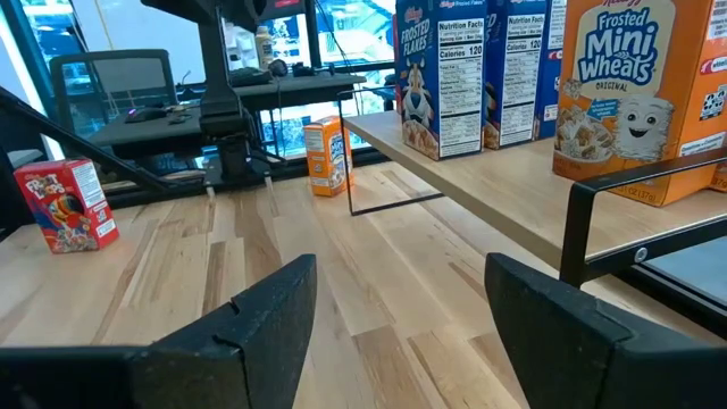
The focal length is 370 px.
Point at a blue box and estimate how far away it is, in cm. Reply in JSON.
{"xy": [440, 26], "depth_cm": 25.3}
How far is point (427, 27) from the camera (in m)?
0.264
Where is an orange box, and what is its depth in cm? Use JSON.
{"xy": [644, 52], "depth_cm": 17.9}
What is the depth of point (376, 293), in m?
0.383
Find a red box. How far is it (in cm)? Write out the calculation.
Pixel: (59, 183)
Edge pixels: (51, 162), (85, 250)
Span in the image = √((85 − 51)² + (250 − 162)²) = 94 px
True span ≈ 12.7 cm
Distance from the camera = focal length × true span / span in the image = 370 × 12.7 / 94 = 50.0 cm
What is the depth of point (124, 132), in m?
1.034
